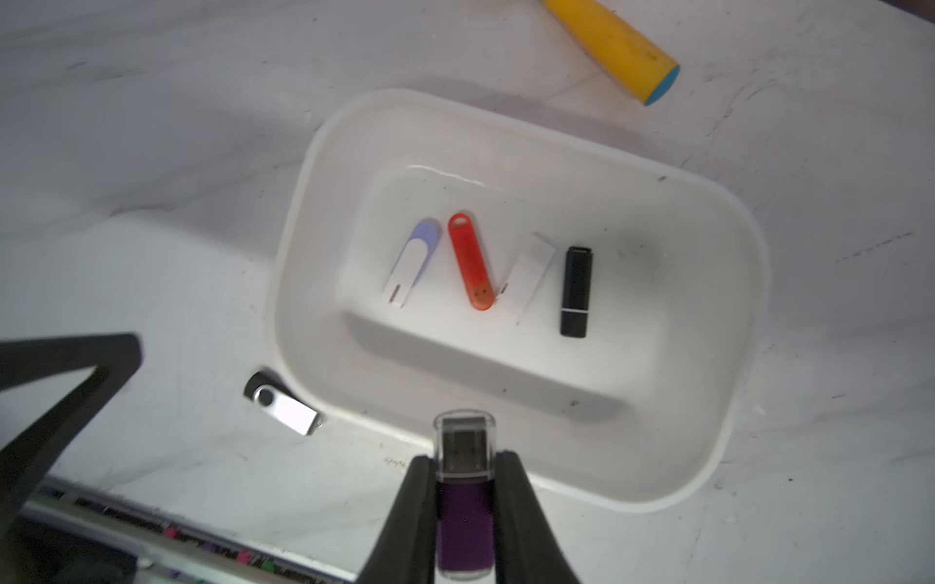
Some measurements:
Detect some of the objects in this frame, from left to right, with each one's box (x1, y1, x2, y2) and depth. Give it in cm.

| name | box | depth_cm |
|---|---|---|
| white plastic bin | [267, 90, 768, 511] | 22.8 |
| blue white usb drive | [383, 219, 441, 308] | 22.8 |
| red usb flash drive | [449, 213, 495, 310] | 22.6 |
| white usb flash drive | [497, 234, 555, 321] | 22.6 |
| yellow cylindrical object | [542, 0, 679, 105] | 20.2 |
| black usb flash drive | [560, 246, 593, 338] | 22.1 |

